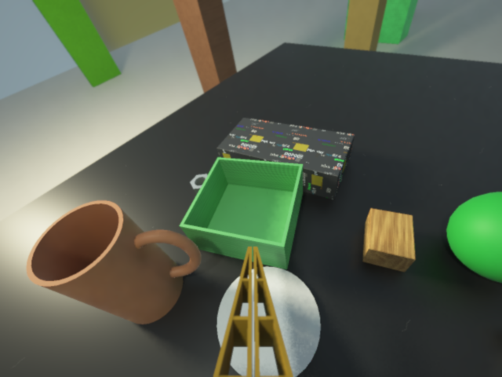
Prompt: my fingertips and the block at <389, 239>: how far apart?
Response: about 13.6 cm

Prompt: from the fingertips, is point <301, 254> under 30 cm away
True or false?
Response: true

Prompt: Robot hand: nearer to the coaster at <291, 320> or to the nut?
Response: the coaster

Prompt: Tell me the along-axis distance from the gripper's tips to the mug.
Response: about 1.0 cm

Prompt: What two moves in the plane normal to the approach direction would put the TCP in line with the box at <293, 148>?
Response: right 5.1 cm, up 3.6 cm

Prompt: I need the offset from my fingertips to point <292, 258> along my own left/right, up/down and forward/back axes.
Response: right 4.2 cm, down 6.1 cm, forward 7.7 cm

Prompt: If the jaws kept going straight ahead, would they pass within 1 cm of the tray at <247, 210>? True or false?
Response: false

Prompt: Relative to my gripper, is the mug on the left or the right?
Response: left

